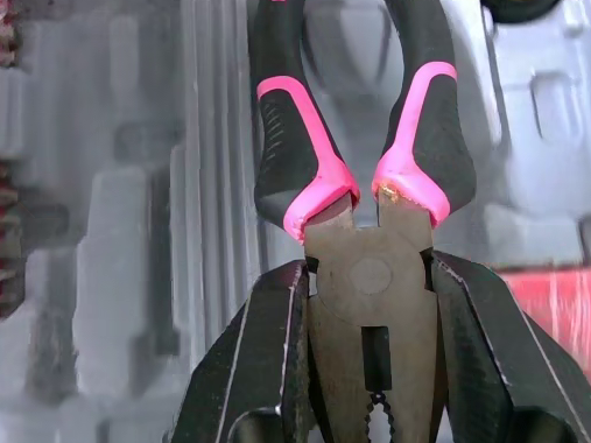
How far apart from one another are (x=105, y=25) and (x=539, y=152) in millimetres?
139

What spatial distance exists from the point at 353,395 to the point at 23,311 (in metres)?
0.097

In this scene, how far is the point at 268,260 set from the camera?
4.74 inches

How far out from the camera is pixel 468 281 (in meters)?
0.073

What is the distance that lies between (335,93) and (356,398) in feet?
0.310

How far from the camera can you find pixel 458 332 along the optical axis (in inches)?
2.78

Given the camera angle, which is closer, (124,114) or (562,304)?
(562,304)

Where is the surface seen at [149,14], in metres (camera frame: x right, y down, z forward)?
(-0.046, -0.065, 0.148)

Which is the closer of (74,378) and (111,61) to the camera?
(74,378)

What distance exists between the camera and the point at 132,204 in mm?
132

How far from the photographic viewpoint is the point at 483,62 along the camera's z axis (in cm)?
14.0

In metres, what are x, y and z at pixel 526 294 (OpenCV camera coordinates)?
(0.062, 0.019, 0.118)

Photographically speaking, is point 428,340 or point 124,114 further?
point 124,114

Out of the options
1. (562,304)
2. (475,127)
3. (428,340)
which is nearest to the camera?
(428,340)

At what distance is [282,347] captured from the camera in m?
0.064

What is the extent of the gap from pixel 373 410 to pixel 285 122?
6.6 centimetres

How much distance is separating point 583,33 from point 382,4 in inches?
2.50

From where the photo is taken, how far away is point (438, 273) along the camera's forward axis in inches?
3.27

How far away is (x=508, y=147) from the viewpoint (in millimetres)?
134

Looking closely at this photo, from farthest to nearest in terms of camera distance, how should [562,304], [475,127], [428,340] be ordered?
[475,127] > [562,304] > [428,340]

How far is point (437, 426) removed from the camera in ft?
0.244

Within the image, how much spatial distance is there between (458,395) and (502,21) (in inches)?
4.85

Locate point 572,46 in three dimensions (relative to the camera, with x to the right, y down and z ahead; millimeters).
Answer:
(86, -55, 138)
